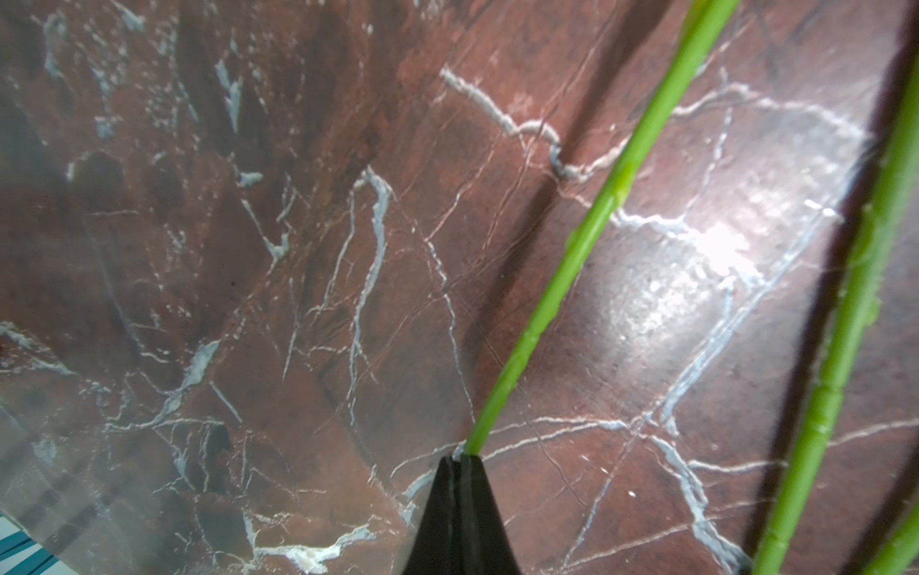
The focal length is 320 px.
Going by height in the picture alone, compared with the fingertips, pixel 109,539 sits lower.
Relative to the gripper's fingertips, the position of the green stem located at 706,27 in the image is higher.
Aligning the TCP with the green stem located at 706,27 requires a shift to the right.
